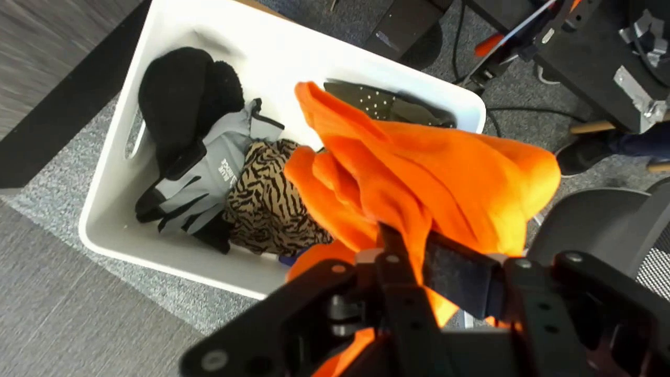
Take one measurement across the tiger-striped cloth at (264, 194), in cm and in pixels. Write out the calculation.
Real size ≈ 16.1 cm
Edge pixels: (248, 149), (287, 256)
Size in pixels = √((287 − 248)² + (256 − 149)²) = 114 px
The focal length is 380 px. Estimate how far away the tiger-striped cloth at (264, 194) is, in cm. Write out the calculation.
Depth = focal length × real size ÷ size in pixels = 380 × 16.1 ÷ 114 = 53.7 cm
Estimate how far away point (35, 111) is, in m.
0.901
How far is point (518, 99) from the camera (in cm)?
136.6
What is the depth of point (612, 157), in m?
1.433
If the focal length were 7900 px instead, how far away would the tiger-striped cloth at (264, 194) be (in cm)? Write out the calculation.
Depth = focal length × real size ÷ size in pixels = 7900 × 16.1 ÷ 114 = 1115.7 cm
